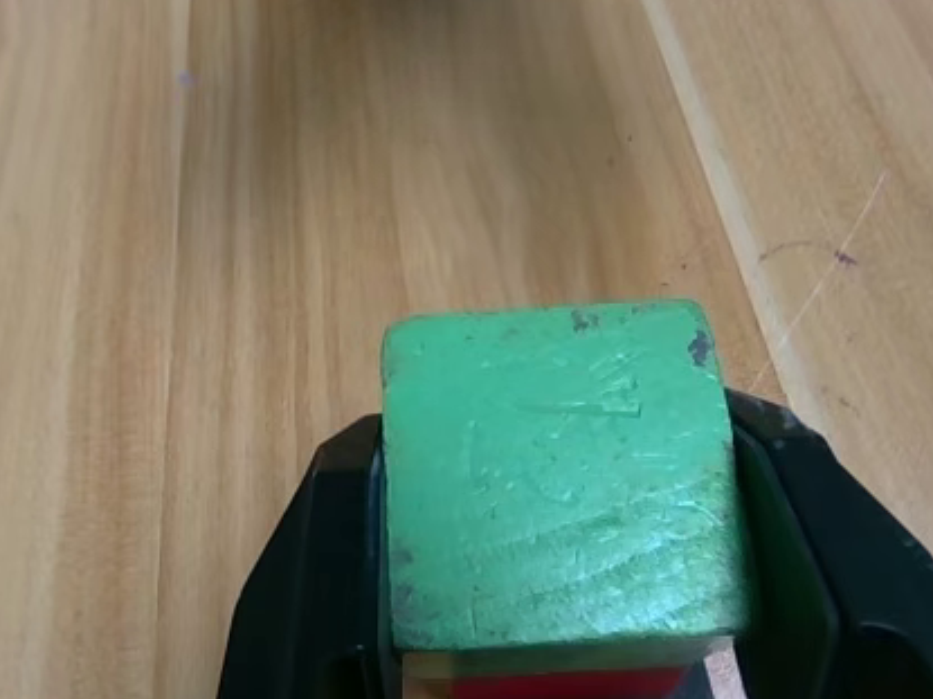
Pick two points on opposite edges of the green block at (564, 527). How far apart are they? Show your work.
Real span ≈ 4.7 cm
Edges: (550, 310), (574, 669)
Span in the image = sqrt((574 - 550)^2 + (669 - 310)^2) = 360 px
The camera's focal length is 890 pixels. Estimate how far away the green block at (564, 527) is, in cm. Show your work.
Depth = focal length * real span / span in the image = 890 * 4.7 / 360 = 11.6 cm
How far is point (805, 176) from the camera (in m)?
0.224
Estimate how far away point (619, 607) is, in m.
0.106
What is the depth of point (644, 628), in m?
0.106
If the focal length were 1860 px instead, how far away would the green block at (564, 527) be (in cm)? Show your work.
Depth = focal length * real span / span in the image = 1860 * 4.7 / 360 = 24.3 cm
